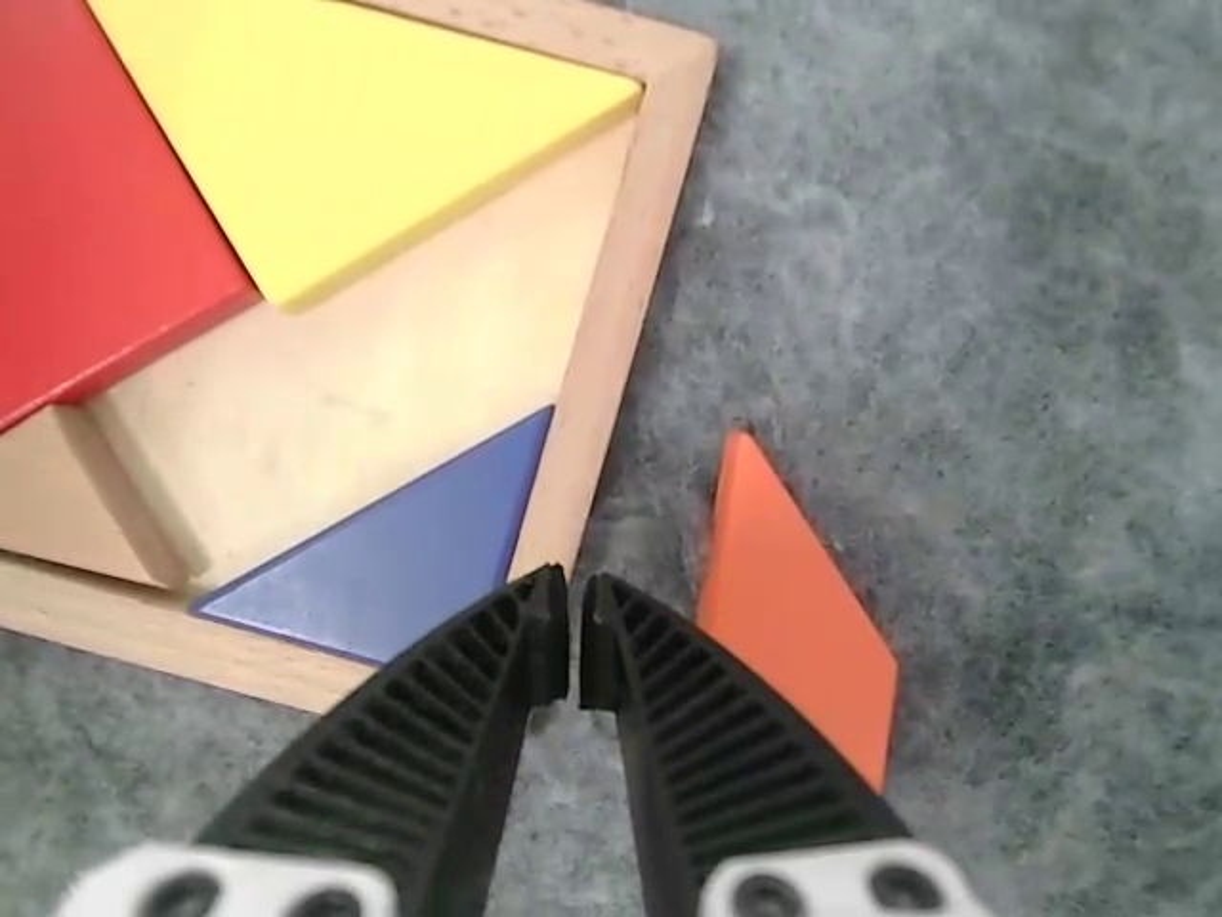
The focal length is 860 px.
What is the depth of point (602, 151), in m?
0.147
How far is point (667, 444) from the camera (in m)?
0.152
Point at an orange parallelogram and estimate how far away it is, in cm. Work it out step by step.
Pixel: (793, 595)
Endpoints: (713, 511), (886, 775)
Apparent size = √((886 - 713)² + (775 - 511)²) = 316 px
Real size ≈ 5.2 cm
Distance = focal length × real size / apparent size = 860 × 5.2 / 316 = 14.2 cm
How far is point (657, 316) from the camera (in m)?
0.151
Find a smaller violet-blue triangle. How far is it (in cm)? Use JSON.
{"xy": [392, 554], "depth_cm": 14.3}
